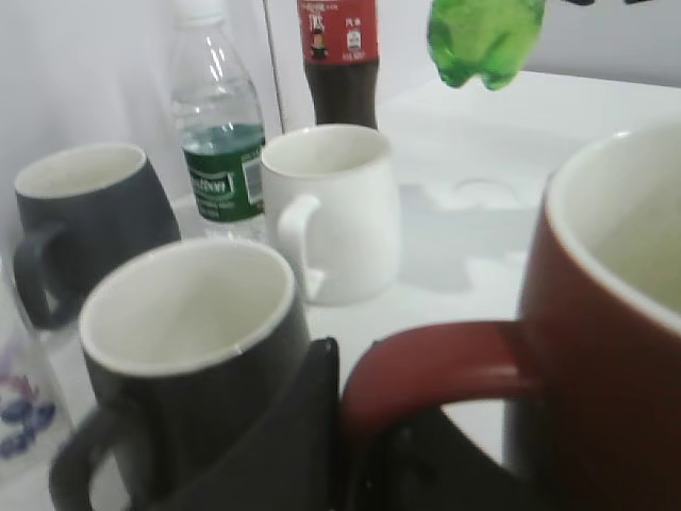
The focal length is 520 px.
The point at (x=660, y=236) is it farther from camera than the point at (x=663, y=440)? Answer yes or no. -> Yes.
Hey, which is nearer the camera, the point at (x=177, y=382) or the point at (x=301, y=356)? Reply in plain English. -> In the comparison between the point at (x=177, y=382) and the point at (x=301, y=356), the closer to the camera is the point at (x=177, y=382).
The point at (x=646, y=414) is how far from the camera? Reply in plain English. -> The range from the camera to the point at (x=646, y=414) is 61 mm.
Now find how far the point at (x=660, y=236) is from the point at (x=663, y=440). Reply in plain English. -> The point at (x=663, y=440) and the point at (x=660, y=236) sit about 57 mm from each other.
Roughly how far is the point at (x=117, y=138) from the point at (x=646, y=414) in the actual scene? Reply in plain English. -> distance from the point at (x=117, y=138) to the point at (x=646, y=414) is roughly 428 mm
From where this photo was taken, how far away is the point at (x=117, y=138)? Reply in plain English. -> The camera's distance to the point at (x=117, y=138) comes out to 418 mm.
